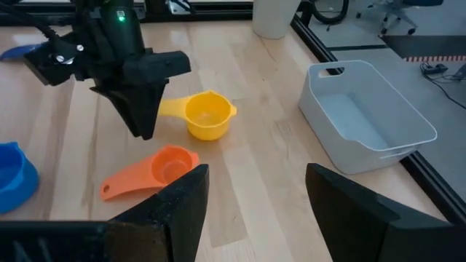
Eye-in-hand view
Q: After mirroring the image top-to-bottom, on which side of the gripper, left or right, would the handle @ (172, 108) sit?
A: left
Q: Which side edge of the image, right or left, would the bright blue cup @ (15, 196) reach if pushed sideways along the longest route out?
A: right
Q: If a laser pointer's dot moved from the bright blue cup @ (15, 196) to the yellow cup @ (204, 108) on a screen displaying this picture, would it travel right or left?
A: right
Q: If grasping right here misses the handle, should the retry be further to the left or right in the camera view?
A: left
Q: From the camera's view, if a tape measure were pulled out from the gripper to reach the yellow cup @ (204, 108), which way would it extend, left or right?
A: left
